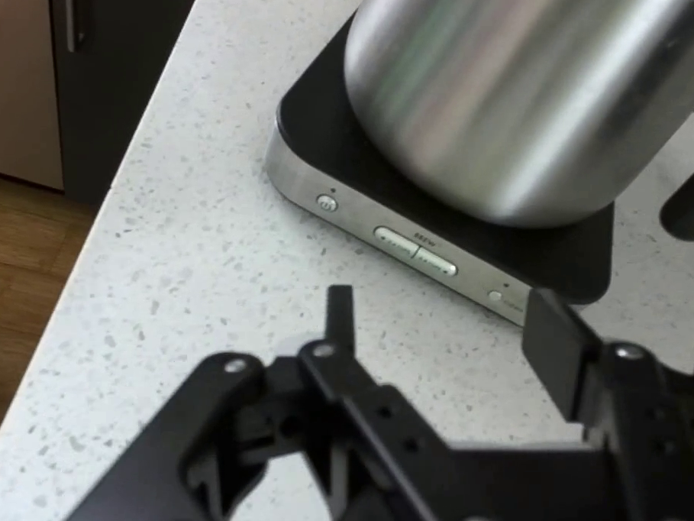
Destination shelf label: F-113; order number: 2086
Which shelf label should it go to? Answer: Shelf F-113
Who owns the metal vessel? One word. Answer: Unknown
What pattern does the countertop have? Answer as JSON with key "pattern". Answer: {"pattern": "speckled"}
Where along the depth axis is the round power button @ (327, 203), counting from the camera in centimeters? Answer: 25 cm
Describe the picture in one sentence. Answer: A shiny metal vessel sits on a black and silver base with buttons, on a pale speckled countertop, with black gripper fingers in the foreground.
